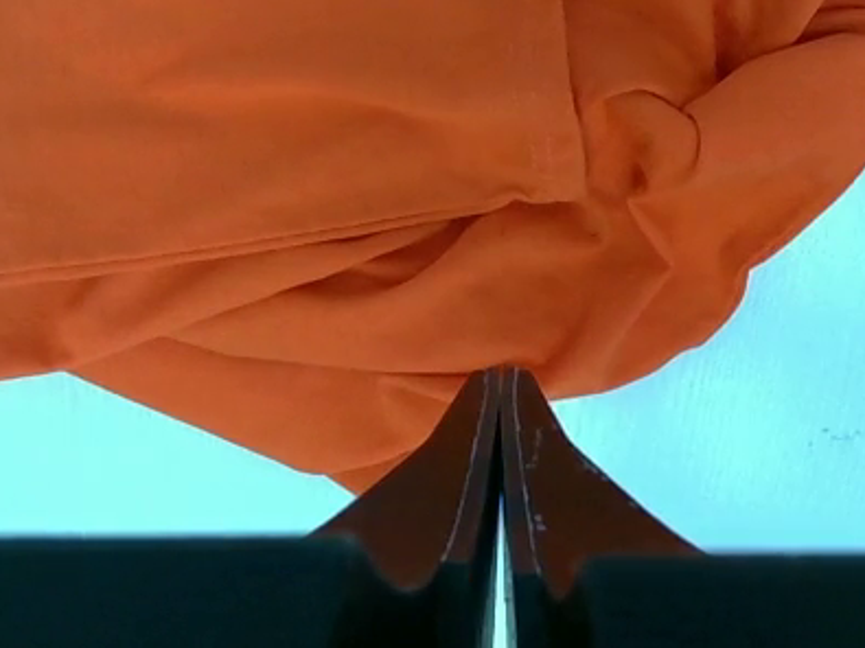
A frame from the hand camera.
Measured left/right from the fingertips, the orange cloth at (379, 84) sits 1.5 inches to the left.
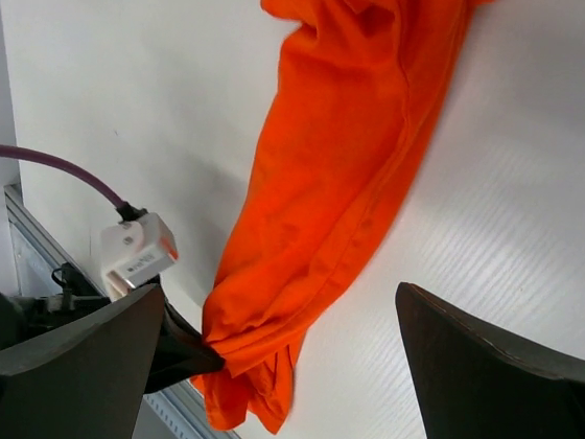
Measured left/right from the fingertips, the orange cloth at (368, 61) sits 1.9 inches to the right.
